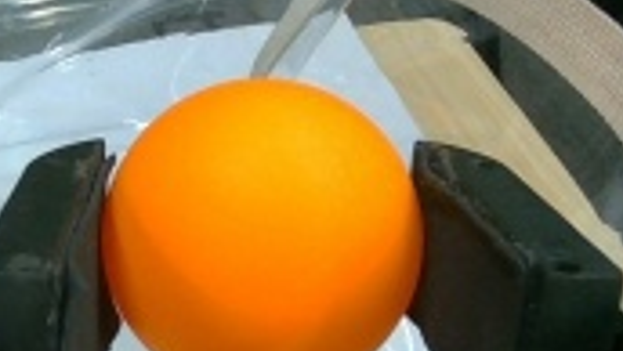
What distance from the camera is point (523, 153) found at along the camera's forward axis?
47.7cm

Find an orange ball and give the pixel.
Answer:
[262, 233]

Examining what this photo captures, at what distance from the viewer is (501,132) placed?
1.579 ft

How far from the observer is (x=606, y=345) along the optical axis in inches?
2.96

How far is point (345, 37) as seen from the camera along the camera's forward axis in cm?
48.5

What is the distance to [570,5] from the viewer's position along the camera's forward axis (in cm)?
27.4

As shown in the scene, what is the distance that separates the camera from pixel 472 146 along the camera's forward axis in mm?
466
